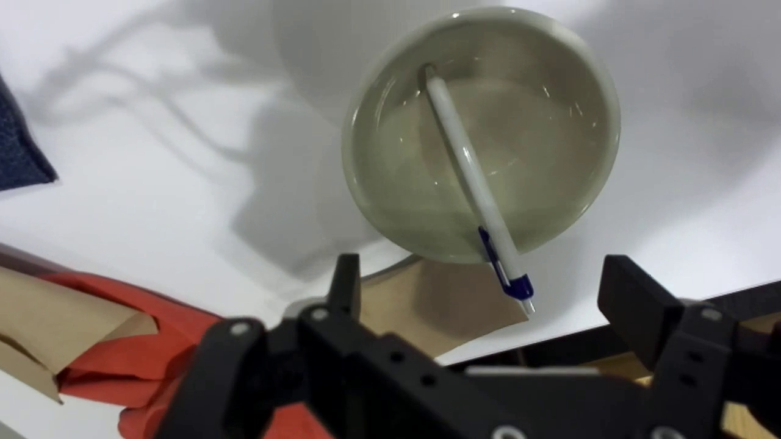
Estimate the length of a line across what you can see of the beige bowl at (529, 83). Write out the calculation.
Actual size: about 12.9 cm
Edge pixels: (367, 219), (592, 56)
Apparent size = sqrt((592 - 367)^2 + (219 - 56)^2) = 278 px
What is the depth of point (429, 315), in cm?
37.1
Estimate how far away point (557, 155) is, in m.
0.251
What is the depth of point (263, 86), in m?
0.269
